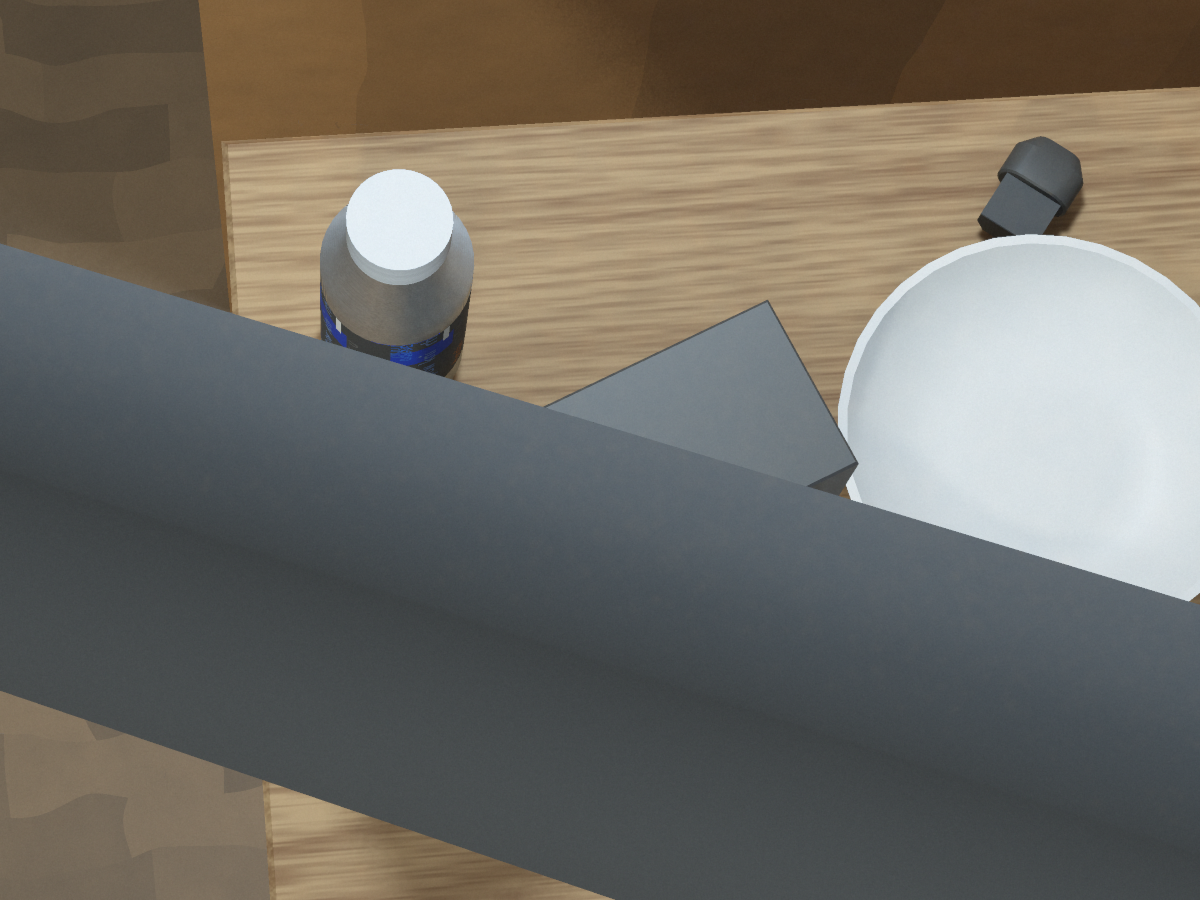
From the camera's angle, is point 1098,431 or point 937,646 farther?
point 1098,431

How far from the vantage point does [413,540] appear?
46.3cm

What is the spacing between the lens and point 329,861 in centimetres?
91.8

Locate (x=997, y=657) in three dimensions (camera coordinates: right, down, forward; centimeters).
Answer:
(5.8, 3.0, 44.6)

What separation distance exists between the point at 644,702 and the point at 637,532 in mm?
27

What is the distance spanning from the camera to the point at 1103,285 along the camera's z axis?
97.1 centimetres

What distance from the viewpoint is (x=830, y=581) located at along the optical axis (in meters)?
0.46

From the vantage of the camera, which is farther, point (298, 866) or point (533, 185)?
point (533, 185)

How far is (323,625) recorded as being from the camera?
464 mm

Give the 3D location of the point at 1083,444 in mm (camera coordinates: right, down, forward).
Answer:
(154, -2, 970)

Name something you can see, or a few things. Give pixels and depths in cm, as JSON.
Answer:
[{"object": "plug", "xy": [1032, 189], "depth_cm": 98.2}]

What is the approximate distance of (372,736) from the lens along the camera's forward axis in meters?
0.47

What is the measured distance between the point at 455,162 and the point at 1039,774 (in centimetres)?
57.2

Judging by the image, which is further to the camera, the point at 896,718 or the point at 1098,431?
the point at 1098,431

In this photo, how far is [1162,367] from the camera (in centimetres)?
97.2

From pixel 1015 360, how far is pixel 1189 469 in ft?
0.21

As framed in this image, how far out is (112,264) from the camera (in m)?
1.81

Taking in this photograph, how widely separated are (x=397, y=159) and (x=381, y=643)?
534 millimetres
